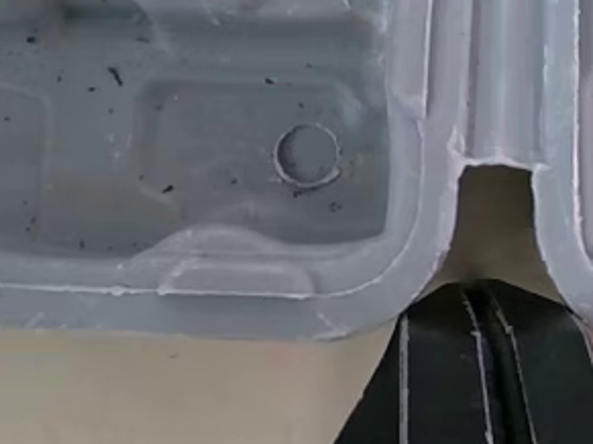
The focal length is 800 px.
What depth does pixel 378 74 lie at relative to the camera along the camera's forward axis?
10.3 cm

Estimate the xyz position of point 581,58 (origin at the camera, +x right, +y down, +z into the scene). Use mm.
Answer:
(29, -17, 80)

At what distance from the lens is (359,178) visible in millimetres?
104

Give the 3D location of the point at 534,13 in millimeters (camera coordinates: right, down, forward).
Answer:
(25, -22, 81)

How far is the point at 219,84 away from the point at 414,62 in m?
0.035

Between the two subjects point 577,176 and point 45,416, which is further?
point 45,416

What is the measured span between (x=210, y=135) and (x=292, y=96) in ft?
0.040

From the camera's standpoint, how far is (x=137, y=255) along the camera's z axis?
8.6 cm

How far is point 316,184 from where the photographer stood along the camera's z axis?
0.105m

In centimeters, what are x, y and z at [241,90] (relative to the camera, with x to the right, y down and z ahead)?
(-0.7, -1.7, 10.8)

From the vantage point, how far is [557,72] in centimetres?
8.0

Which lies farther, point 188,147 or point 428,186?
point 188,147

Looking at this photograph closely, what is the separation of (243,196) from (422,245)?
3.5 cm

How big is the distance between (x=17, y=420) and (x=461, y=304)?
75 millimetres

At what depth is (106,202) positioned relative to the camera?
110 millimetres

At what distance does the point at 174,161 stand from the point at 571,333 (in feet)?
0.191

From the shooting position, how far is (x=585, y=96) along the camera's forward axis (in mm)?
79

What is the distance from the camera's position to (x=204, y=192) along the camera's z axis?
10.9 centimetres

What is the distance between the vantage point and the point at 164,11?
0.333 feet
